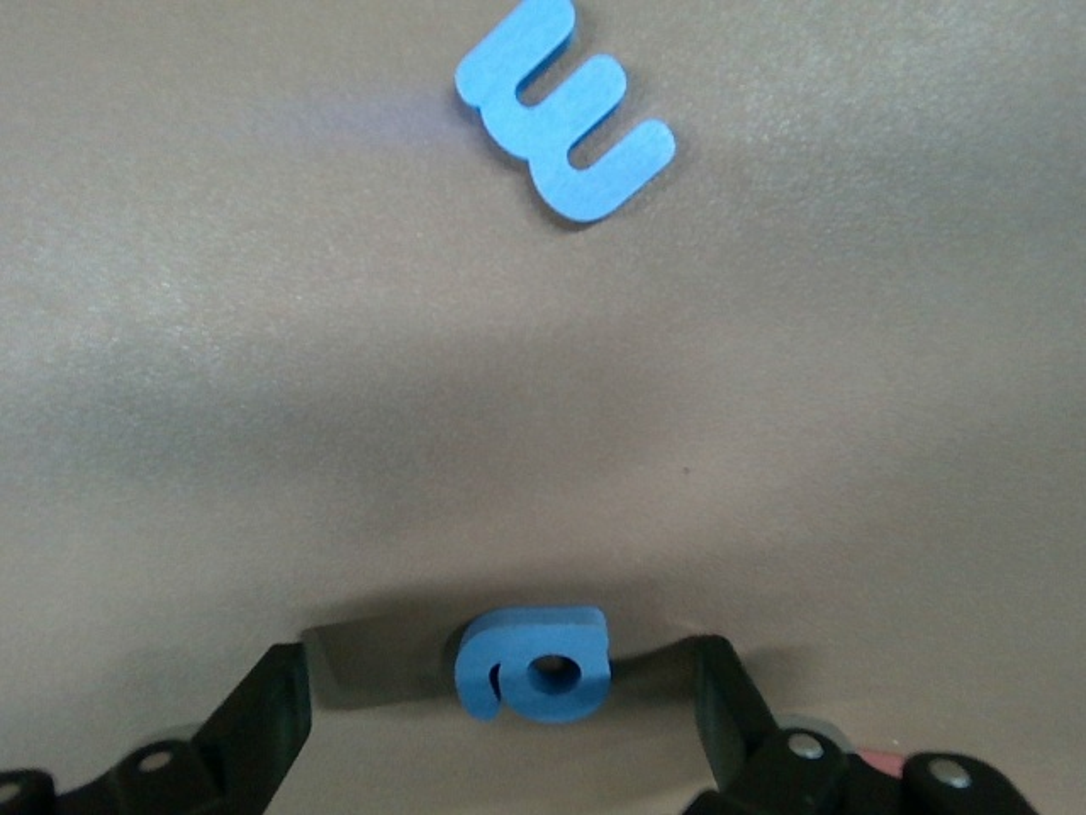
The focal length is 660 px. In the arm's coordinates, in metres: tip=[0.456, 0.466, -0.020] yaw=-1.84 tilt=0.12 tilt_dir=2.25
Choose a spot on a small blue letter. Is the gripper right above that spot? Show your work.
Small blue letter: at (540, 134)
Spot straight below the gripper: (503, 649)
Offset right in the picture ~ 0.012 m
Offset up in the picture ~ 0.115 m
Picture right, in the arm's axes = (cos(yaw), sin(yaw)) = (cos(-1.84), sin(-1.84)) = (-0.266, -0.964)
Picture up, in the arm's axes = (-sin(yaw), cos(yaw)) = (0.964, -0.266)
Move = offset right * picture right + offset up * picture up = 0.012 * (-0.266, -0.964) + 0.115 * (0.964, -0.266) = (0.108, -0.042) m
New position = tip + move = (0.456, 0.466) + (0.108, -0.042) = (0.564, 0.424) m
Distance to move = sqrt(0.108**2 + (-0.042)**2) = 0.116 m
Lined up (within 0.02 m)? 0.116 >= 0.02, so no
